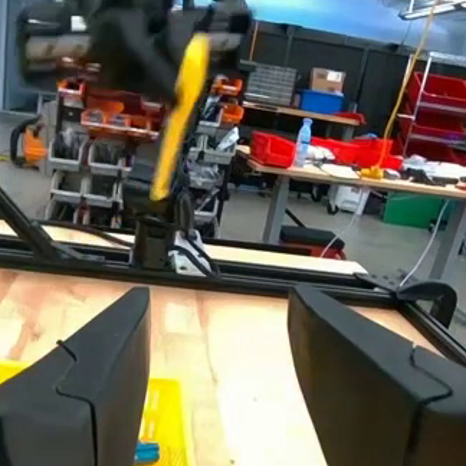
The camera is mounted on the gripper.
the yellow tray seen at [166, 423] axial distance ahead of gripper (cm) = 17.8
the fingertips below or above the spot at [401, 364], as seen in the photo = above
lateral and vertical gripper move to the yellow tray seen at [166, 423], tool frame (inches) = left 0.7, down 8.1
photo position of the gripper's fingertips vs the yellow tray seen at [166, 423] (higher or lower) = higher
